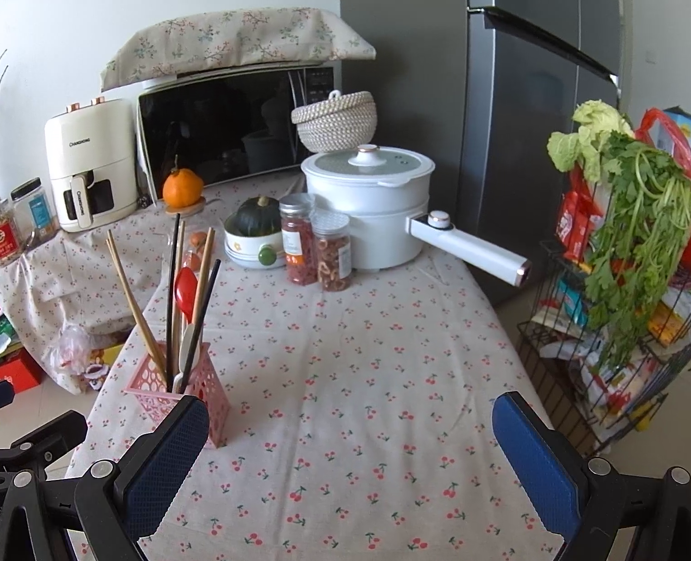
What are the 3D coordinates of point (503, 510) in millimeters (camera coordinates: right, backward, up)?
(152, -239, -220)

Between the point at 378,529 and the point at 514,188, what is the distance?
2.539ft

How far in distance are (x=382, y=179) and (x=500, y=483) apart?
43.4 centimetres

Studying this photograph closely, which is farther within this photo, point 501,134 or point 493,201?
point 493,201

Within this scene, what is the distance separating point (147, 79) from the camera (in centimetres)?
46.8

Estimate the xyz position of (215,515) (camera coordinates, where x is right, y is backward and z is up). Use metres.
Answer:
(-0.131, -0.252, -0.230)

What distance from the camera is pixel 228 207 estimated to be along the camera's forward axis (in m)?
0.697

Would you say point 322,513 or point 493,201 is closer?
point 322,513

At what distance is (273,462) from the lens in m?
0.310

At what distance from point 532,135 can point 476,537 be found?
82.4 centimetres

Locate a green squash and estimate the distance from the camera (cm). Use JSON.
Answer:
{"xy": [255, 229], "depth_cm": 59.4}

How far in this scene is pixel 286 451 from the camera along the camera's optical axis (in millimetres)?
322

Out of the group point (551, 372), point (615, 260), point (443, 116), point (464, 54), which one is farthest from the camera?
point (443, 116)

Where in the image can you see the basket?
(213, 402)

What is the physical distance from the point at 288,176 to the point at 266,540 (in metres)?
0.779

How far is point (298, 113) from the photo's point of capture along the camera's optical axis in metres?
0.595

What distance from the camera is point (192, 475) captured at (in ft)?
0.947

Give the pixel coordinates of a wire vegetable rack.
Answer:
[550,349]

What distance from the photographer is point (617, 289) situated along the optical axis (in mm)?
278

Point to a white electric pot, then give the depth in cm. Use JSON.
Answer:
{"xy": [375, 207], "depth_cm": 51.9}

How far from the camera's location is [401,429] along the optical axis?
1.120 feet
